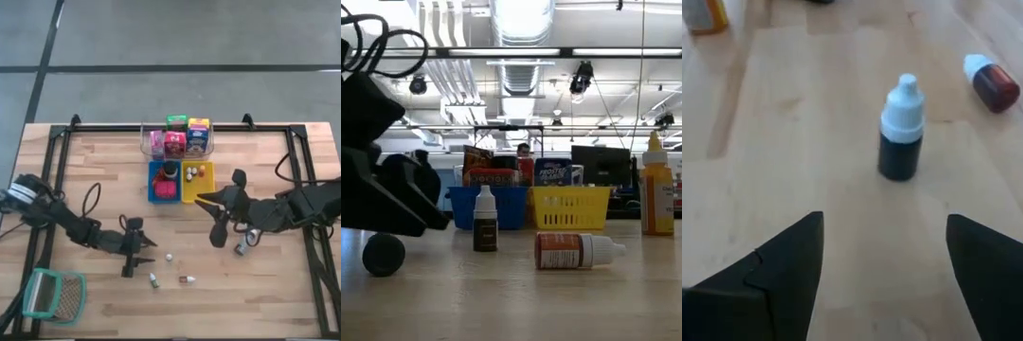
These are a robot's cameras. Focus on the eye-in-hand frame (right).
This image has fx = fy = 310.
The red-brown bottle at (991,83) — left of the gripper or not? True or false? false
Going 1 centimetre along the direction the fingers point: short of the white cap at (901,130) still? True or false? true
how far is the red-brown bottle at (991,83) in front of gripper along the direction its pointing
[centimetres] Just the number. 8.1
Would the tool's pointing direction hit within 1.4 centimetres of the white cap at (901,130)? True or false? false
